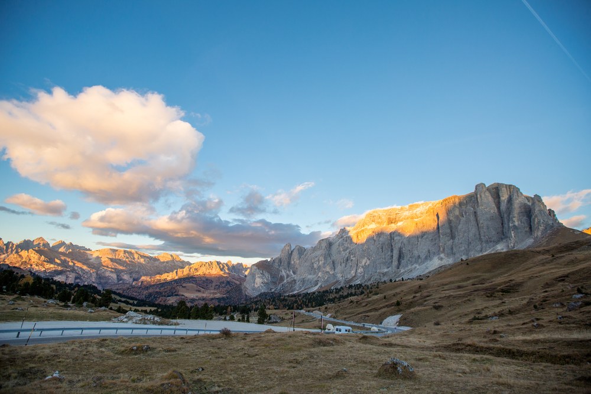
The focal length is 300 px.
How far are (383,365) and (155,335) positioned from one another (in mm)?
38106

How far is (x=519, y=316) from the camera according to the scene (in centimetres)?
5341

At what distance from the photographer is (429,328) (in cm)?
6894

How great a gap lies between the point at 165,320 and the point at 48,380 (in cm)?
6450

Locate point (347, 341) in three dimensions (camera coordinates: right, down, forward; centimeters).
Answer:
(793, 2220, 4591)

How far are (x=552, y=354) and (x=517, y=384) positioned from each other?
11.2m

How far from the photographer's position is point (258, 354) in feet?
111

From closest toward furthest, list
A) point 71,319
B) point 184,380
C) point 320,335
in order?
point 184,380 < point 320,335 < point 71,319

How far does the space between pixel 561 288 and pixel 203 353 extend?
6948 cm

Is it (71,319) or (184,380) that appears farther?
(71,319)

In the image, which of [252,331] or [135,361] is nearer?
[135,361]

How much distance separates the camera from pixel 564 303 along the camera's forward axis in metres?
50.2

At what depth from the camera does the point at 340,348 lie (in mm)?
38750

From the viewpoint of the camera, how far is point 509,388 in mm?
18406

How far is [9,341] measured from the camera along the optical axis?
33.0 metres

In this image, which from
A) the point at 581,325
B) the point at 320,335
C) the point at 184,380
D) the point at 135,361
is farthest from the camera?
the point at 320,335

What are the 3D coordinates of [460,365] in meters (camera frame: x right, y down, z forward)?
(14.52, 14.81, 26.33)

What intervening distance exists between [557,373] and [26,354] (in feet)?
139

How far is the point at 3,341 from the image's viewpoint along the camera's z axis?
33312 mm

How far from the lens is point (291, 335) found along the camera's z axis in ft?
151

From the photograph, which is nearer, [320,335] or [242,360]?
[242,360]

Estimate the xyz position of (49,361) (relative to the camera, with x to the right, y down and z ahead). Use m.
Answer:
(-21.12, 14.14, 25.69)

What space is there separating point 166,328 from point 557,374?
203ft
